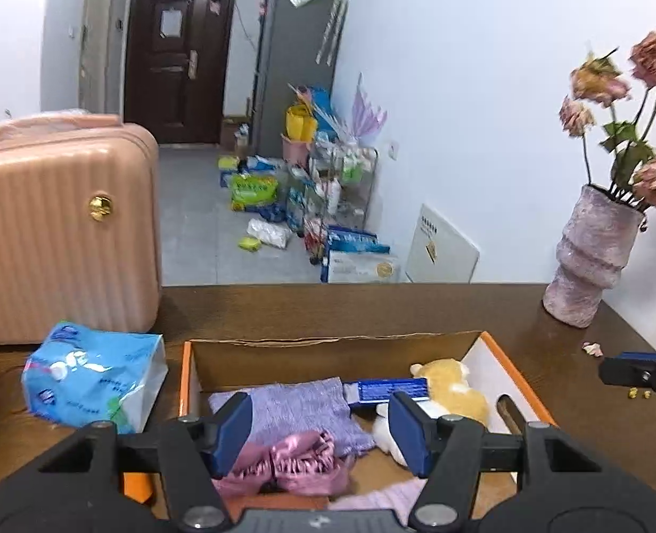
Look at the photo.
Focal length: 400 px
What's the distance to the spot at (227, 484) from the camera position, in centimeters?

approx. 24.9 centimeters

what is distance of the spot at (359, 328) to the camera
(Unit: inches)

approx. 20.9 inches

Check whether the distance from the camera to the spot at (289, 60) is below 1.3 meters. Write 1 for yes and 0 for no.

0

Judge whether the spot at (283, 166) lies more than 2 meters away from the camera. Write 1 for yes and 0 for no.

1

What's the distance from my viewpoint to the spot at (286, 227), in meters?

approx. 2.590 meters

